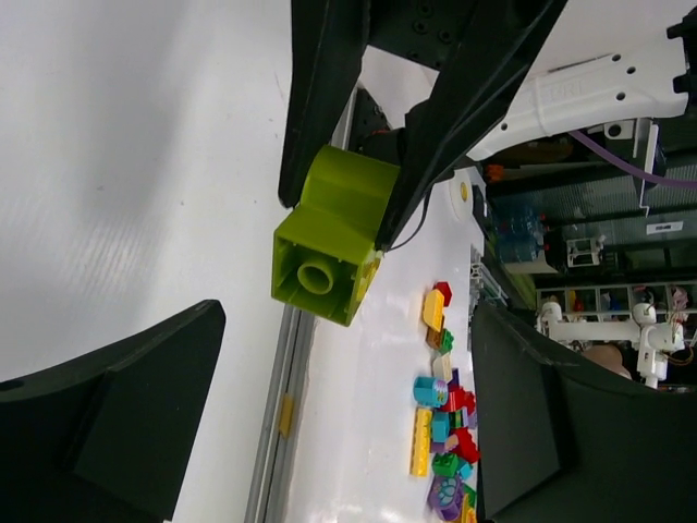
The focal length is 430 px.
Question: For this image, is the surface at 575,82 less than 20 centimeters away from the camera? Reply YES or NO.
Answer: NO

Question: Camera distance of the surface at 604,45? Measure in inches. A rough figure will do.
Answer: Roughly 26 inches from the viewpoint.

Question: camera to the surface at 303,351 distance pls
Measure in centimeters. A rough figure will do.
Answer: Somewhere near 44 centimeters.

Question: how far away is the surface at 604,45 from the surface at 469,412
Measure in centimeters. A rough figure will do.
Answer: I'd say 64 centimeters.

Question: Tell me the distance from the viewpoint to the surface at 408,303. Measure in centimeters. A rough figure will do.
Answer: 65 centimeters or so.

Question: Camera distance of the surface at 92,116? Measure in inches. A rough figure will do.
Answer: About 11 inches.

